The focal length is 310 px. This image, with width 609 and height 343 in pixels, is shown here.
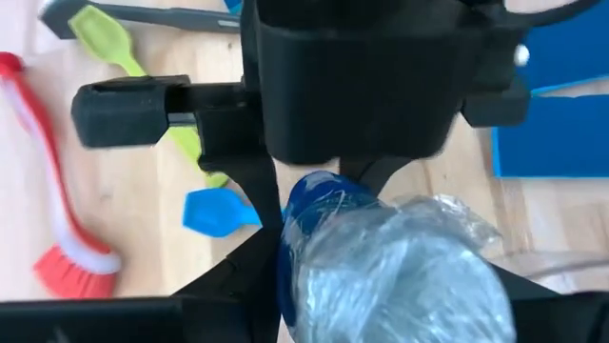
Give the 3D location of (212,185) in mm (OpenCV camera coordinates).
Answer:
(-78, 9, 254)

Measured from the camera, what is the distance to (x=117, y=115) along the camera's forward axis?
10.5 cm

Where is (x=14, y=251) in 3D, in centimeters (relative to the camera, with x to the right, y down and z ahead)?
(-28.7, 7.5, 29.9)

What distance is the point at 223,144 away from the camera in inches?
4.71

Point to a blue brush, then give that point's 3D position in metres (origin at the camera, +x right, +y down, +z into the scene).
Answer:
[214,211], at (-0.074, 0.030, 0.247)

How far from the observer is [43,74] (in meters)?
0.32

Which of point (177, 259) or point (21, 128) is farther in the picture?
point (21, 128)

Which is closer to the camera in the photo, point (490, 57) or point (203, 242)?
point (490, 57)

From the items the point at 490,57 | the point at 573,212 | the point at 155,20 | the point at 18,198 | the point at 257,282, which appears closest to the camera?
the point at 257,282

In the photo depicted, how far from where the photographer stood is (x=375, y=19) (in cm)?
6.5

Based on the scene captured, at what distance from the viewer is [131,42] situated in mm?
302

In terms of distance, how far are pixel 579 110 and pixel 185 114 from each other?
0.27 metres

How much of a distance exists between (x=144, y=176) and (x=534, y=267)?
1.105 feet

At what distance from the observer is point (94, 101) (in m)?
0.10

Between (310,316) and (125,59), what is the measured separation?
1.017 ft

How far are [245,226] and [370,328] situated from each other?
214mm

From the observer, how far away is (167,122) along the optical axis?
0.357ft

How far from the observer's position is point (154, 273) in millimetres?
276

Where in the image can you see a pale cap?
[409, 262]
